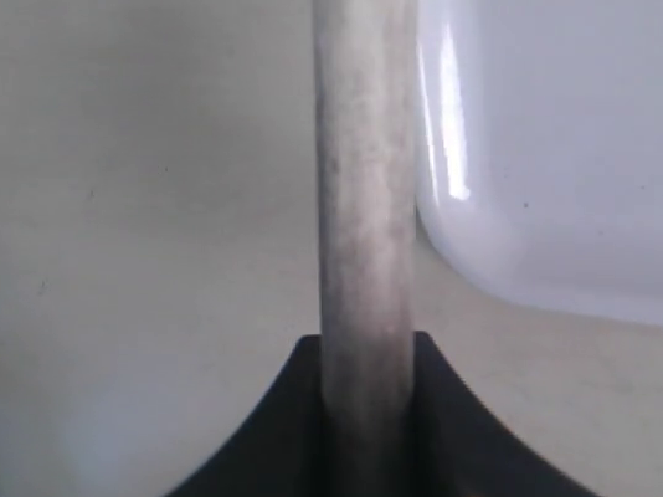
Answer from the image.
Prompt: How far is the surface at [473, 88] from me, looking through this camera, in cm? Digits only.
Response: 16

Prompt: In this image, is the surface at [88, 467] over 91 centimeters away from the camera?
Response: no

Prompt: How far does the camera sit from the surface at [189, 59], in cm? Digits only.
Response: 24

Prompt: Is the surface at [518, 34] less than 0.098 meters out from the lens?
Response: no

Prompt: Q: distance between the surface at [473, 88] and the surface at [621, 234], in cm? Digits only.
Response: 5

